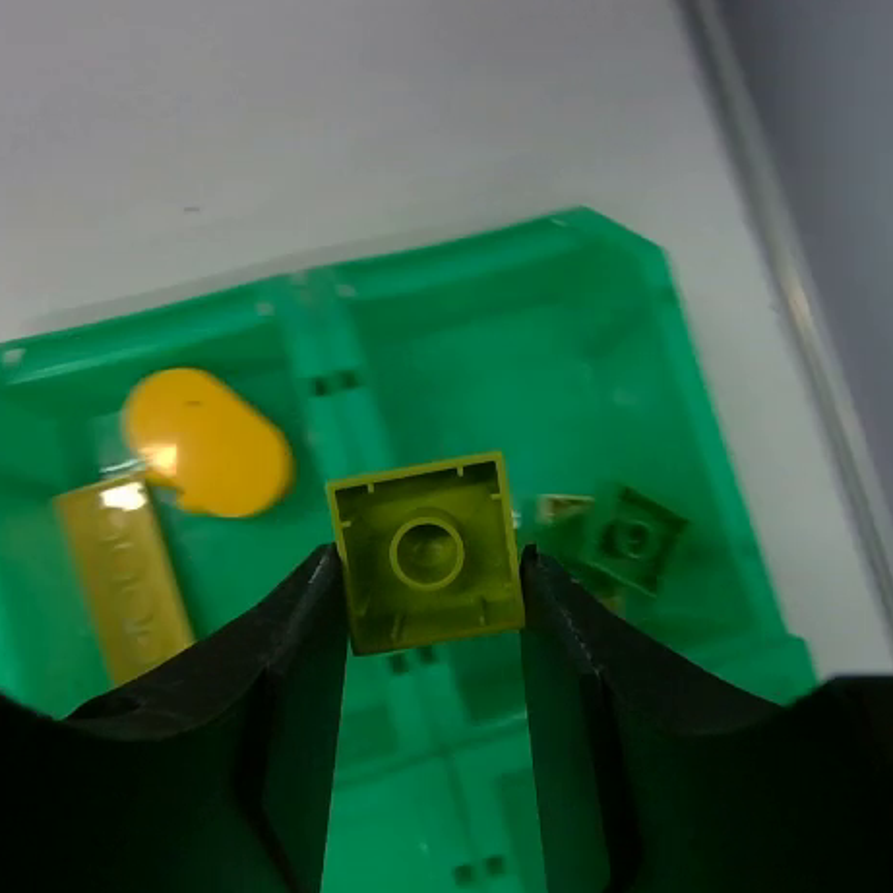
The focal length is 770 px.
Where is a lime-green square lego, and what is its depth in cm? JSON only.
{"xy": [425, 531], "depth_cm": 14.4}
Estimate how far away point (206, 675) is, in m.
0.085
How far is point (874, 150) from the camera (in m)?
0.335
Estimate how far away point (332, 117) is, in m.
0.333
